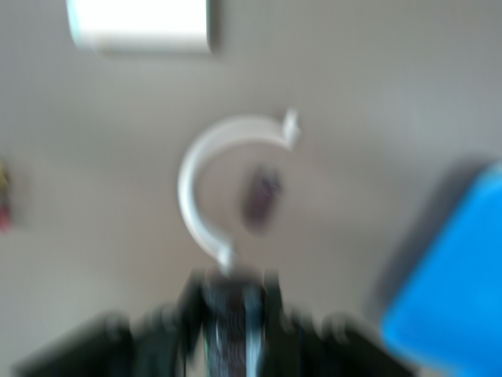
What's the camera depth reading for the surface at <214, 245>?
About 36.9 centimeters.
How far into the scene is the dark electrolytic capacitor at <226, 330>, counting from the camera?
About 13.6 centimeters.
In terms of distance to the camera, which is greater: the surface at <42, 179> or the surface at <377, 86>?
The surface at <42, 179>.
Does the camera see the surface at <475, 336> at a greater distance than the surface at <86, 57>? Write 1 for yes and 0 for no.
1
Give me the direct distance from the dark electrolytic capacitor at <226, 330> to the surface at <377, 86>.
About 29.5 centimeters.
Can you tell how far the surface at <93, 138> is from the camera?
About 35.8 centimeters.
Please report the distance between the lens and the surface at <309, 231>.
About 38.2 centimeters.
